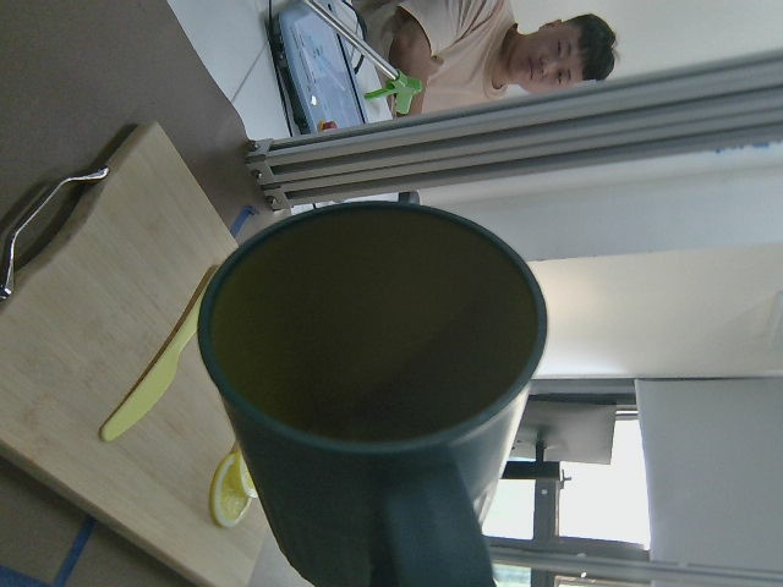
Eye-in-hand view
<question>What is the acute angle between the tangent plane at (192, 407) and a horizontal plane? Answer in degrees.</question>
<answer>1</answer>
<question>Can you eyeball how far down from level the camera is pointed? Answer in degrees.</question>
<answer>19</answer>
